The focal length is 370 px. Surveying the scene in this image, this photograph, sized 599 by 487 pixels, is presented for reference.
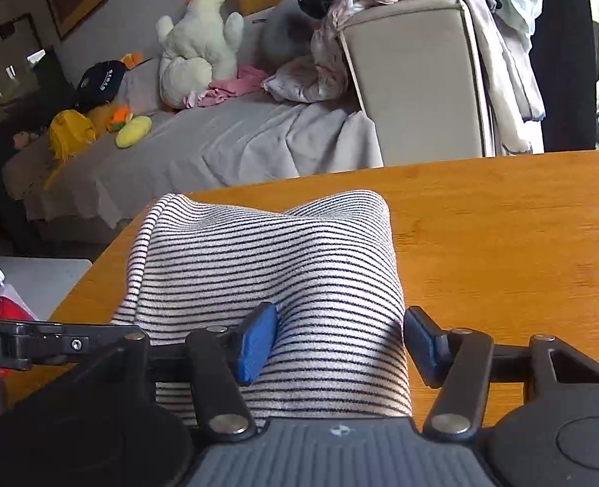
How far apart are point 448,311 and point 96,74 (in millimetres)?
2236

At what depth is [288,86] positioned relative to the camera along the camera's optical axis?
898mm

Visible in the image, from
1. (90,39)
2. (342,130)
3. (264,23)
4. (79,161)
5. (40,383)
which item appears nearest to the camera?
(40,383)

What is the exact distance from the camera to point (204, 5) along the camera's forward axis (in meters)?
1.276

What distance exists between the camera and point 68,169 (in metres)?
1.541

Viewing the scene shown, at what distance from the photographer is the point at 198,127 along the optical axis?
111.7 cm

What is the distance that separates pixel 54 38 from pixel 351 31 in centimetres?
270.4

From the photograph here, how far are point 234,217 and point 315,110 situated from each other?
69.0 cm

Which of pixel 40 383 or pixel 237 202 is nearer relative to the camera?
pixel 40 383

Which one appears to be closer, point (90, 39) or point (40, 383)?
point (40, 383)

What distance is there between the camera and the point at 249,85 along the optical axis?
1234 mm

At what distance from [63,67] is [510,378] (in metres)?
3.160

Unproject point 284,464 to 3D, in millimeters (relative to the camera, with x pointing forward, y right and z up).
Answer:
(47, -3, -32)

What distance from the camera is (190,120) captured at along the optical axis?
1212 millimetres

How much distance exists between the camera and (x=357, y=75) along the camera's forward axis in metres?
0.671

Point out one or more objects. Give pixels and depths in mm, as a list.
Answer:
- striped garment (275, 267): 161 mm

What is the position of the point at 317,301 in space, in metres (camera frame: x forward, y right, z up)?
(0.139, 0.007, -0.022)

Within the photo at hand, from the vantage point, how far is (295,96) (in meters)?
0.889
